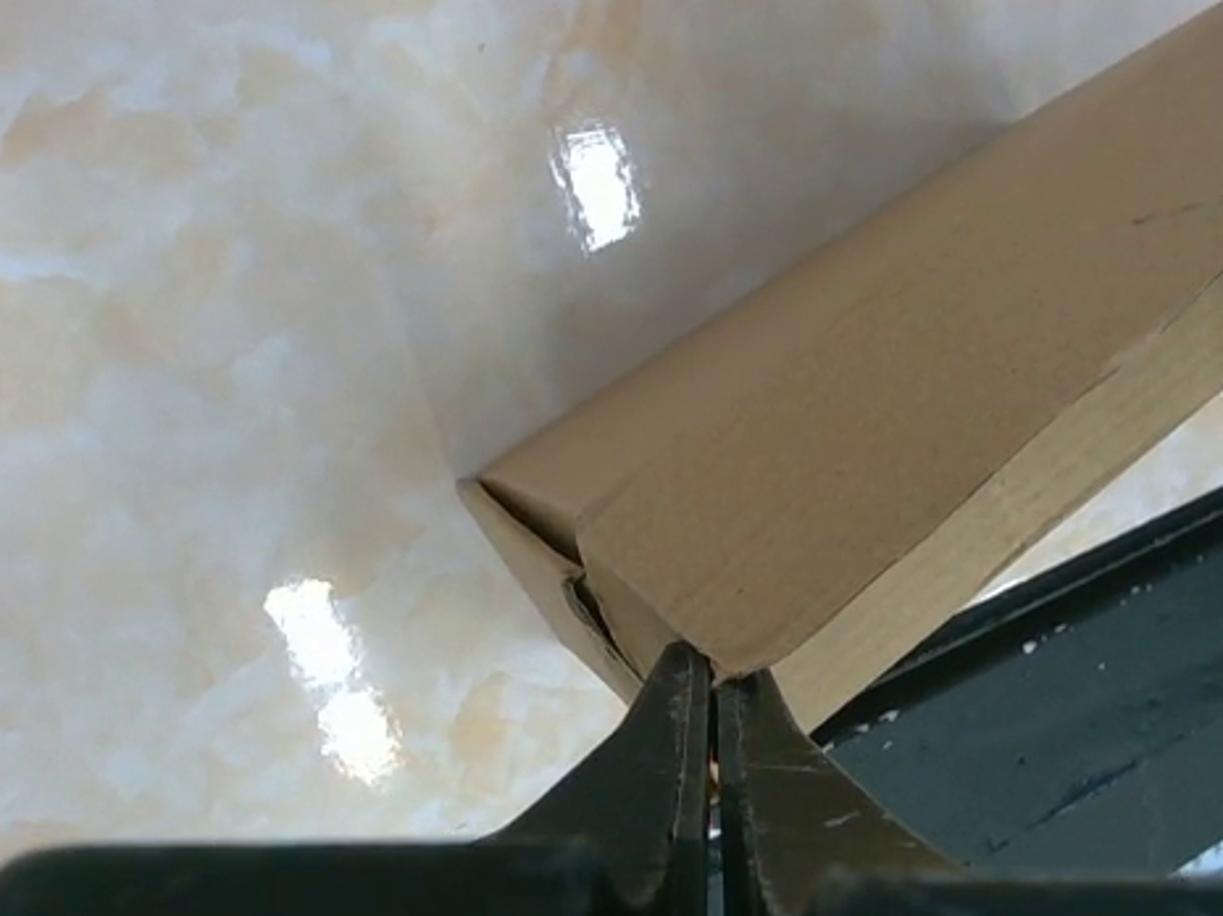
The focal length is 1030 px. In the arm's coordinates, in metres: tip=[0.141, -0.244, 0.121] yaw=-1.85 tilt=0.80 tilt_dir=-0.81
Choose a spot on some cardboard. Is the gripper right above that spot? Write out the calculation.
Cardboard: at (816, 475)
Where the gripper would land: (511, 533)
Gap right in the image ≈ 0.015 m
Gap up in the image ≈ 0.027 m
Image right, in the arm's axes = (cos(yaw), sin(yaw)) = (cos(-1.85), sin(-1.85)) = (-0.276, -0.961)
Image up, in the arm's axes = (-sin(yaw), cos(yaw)) = (0.961, -0.276)
Move = gap right × image right + gap up × image up = 0.015 × (-0.276, -0.961) + 0.027 × (0.961, -0.276) = (0.022, -0.022) m
Goal = tip + move = (0.141, -0.244) + (0.022, -0.022) = (0.163, -0.266) m
Distance to move = √(0.022² + (-0.022)²) = 0.031 m
Lined up (within 0.02 m)? 0.031 ≥ 0.02, so no
